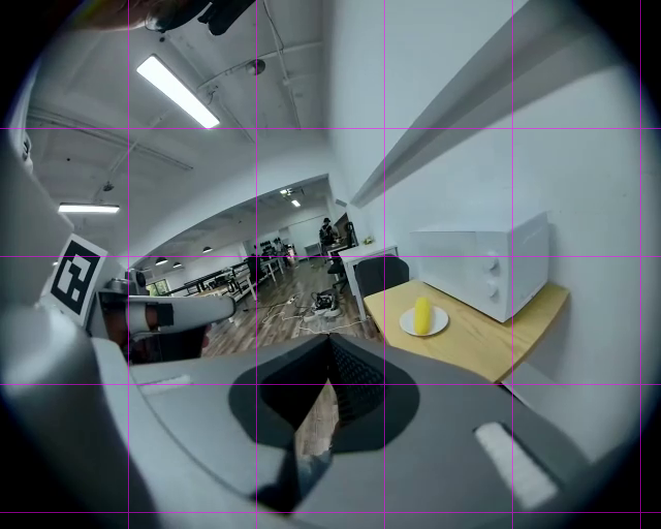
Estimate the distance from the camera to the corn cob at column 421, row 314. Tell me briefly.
Close to 43 centimetres.
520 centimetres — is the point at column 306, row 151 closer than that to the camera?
Yes.
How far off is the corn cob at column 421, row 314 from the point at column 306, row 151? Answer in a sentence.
That's roughly 306 centimetres.
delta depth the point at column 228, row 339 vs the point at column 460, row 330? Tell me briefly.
Roughly 177 centimetres farther from the camera.
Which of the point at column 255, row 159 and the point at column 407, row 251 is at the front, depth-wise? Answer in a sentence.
The point at column 407, row 251 is closer to the camera.
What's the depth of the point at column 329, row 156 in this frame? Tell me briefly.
254 centimetres from the camera.
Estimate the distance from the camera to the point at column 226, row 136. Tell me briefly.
Close to 209 centimetres.
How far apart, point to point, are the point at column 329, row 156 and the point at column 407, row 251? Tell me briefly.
Roughly 225 centimetres.
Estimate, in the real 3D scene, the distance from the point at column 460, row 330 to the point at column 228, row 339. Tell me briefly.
Around 290 centimetres, point to point.
